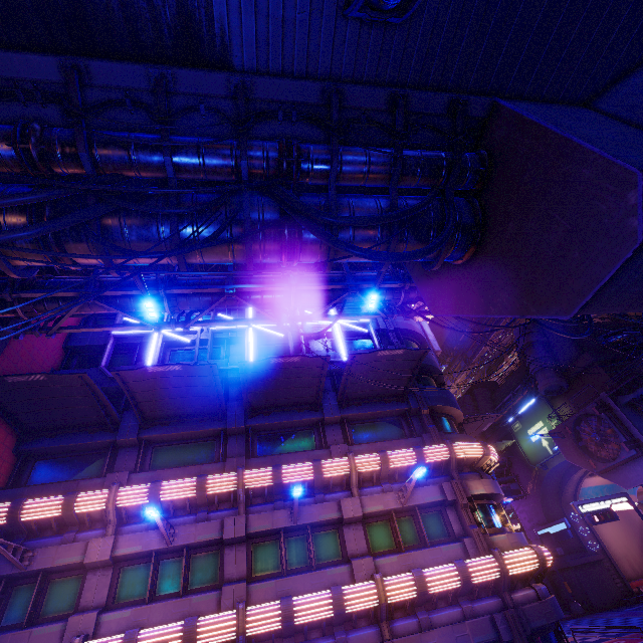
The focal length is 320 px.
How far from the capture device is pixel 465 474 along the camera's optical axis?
53.2 ft

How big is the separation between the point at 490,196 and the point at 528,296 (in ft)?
9.09

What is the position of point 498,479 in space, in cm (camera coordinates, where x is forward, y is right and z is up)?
(4081, 2251, -2009)

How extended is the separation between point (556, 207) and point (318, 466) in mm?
13159

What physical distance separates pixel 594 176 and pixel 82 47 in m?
9.69

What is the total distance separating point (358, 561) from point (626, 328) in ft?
129

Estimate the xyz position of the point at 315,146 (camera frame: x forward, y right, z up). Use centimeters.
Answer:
(725, -12, 395)

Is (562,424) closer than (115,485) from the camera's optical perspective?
No

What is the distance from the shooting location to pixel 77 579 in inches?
483

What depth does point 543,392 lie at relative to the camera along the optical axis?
110ft

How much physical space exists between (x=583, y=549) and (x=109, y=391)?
4968 cm

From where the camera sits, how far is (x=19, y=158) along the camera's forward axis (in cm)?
611

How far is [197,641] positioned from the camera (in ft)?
35.0

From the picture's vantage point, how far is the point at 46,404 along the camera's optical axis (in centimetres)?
1384

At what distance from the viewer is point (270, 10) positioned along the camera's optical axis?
621 cm

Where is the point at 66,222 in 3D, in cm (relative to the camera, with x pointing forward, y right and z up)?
(579, -458, 178)

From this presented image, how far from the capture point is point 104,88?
6398 mm

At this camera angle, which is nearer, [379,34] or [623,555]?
[379,34]

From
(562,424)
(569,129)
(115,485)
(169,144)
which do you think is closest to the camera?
(169,144)

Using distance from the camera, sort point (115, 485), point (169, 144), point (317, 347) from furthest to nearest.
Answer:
point (317, 347), point (115, 485), point (169, 144)

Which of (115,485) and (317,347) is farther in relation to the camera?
(317,347)

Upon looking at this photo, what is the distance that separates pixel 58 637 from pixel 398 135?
1840cm

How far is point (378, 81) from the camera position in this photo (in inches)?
289
